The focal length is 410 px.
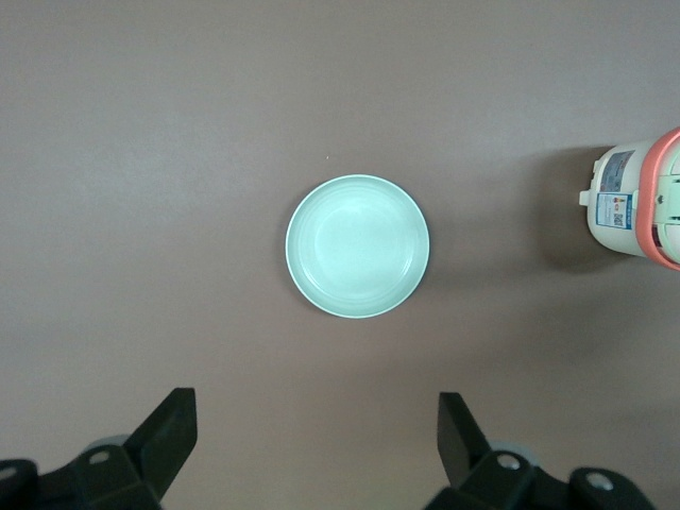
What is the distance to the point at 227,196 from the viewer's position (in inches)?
21.50

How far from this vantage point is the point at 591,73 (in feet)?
1.70

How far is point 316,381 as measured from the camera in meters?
0.59

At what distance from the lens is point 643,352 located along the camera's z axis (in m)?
0.58

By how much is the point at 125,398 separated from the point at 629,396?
2.393ft

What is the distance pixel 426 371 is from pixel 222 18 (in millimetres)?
537

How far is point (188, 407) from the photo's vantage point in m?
0.14

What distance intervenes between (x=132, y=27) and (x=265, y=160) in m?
0.23

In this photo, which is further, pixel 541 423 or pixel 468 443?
pixel 541 423

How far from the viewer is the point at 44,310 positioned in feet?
1.87

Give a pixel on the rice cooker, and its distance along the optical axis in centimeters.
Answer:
(638, 203), 43.9 centimeters

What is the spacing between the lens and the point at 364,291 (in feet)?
1.85

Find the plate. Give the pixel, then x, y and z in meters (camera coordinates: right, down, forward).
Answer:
(358, 248), at (0.021, -0.017, 0.557)

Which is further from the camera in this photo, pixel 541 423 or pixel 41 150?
pixel 541 423

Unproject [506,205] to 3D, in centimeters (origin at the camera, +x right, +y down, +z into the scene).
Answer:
(21.8, -7.3, 54.9)

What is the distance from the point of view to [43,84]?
52.0 centimetres

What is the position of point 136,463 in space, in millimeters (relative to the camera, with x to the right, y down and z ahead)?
(-53, 52, 105)

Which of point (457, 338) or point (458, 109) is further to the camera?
point (457, 338)

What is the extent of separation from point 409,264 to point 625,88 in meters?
0.35
